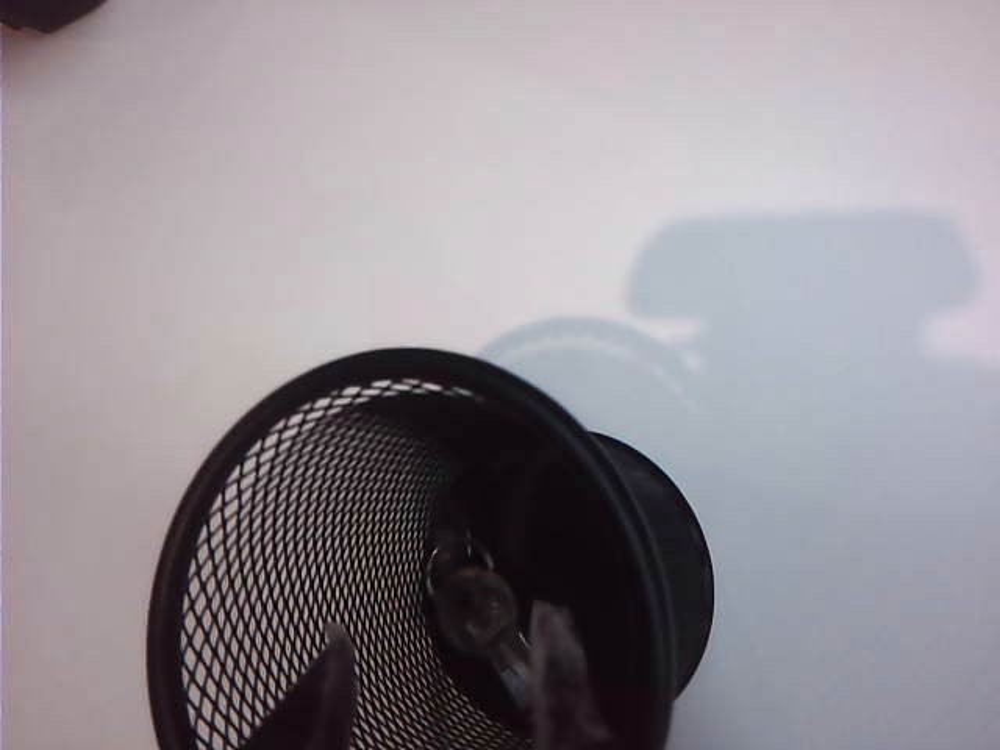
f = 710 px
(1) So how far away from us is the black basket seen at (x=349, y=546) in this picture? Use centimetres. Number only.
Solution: 17.0
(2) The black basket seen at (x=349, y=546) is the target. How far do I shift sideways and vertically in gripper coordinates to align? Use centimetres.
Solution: 3.0 to the left, 4.2 down
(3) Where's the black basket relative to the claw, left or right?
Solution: left
